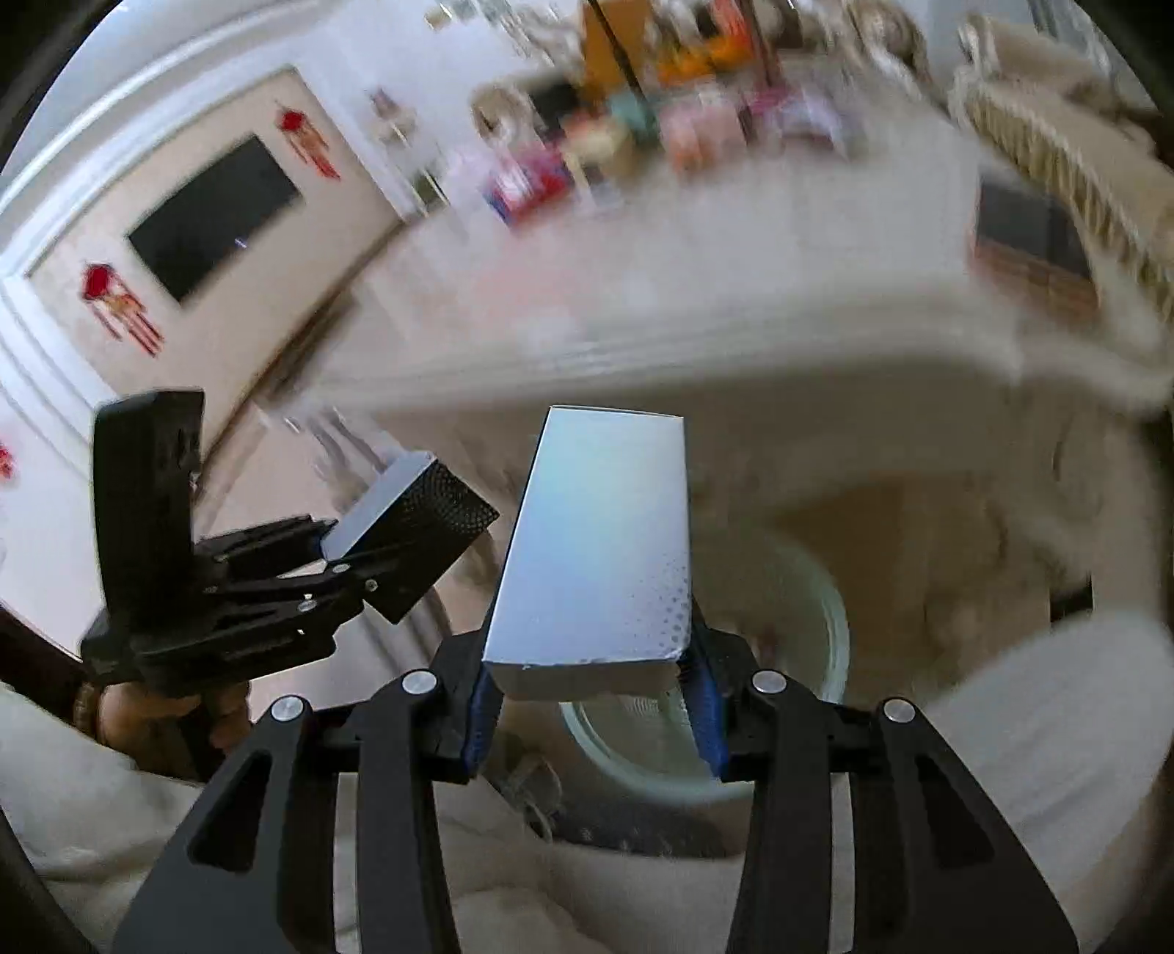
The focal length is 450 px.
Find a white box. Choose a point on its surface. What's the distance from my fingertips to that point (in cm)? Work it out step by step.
Where the fingertips would meet: at (598, 606), depth ≈ 12.9 cm
White box: at (593, 604), depth ≈ 9.1 cm
Ahead = object depth − fingertip depth = 9.1 − 12.9 = -3.8 cm
Right of the fingertips ≈ -0.1 cm
Down from the fingertips ≈ -1.1 cm
Distance = √(ahead² + right² + down²) = √((-3.8)² + (-0.1)² + (-1.1)²) = 4.0 cm
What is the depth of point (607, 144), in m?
0.295
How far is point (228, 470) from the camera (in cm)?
210.9
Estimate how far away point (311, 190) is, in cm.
233.6
